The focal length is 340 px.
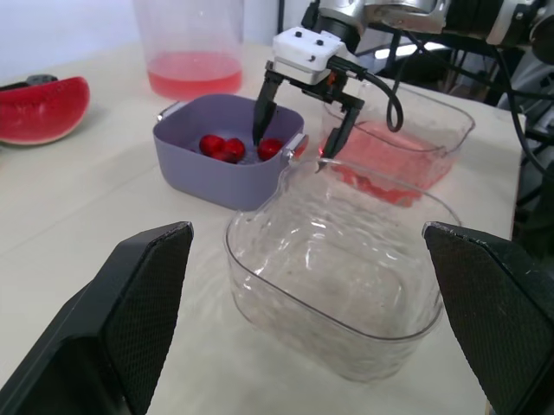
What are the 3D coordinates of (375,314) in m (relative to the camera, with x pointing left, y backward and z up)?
(-0.077, -0.269, -0.085)

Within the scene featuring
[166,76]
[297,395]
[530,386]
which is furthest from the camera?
[166,76]

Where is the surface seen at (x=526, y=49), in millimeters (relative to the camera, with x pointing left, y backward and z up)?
(-241, -326, 153)

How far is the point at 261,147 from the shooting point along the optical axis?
15.59 inches

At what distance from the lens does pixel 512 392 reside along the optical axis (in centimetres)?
6.4

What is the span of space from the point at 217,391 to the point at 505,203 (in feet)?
1.23

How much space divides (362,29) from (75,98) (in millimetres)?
361

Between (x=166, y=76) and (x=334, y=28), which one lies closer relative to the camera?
(x=334, y=28)

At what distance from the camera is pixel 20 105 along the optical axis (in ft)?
1.31

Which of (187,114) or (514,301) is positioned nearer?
(514,301)

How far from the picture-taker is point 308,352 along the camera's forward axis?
241 mm

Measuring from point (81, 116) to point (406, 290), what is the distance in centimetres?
44.4

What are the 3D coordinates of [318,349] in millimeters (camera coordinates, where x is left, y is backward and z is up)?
(-30, -243, -102)

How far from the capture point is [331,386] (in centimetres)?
22.5

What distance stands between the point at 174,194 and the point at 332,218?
0.17 m

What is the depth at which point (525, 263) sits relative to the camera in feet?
0.22

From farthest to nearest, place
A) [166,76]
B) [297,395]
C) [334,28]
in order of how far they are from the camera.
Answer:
[166,76]
[334,28]
[297,395]

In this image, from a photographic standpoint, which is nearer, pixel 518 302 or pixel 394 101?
pixel 518 302

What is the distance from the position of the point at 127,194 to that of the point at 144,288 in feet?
1.06

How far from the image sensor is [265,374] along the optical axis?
0.746ft

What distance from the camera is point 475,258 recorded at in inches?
2.96

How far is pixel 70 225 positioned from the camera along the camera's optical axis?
12.71 inches

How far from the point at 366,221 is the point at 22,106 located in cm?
42.0
